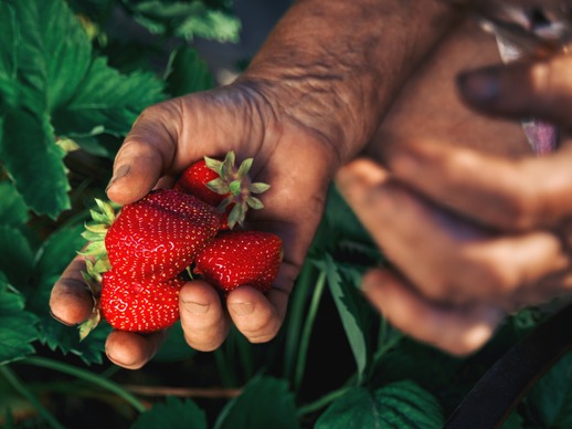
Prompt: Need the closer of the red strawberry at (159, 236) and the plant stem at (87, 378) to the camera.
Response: The red strawberry.

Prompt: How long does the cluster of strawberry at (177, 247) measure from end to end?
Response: 0.081 meters.

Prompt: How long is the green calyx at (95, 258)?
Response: 0.048 meters.

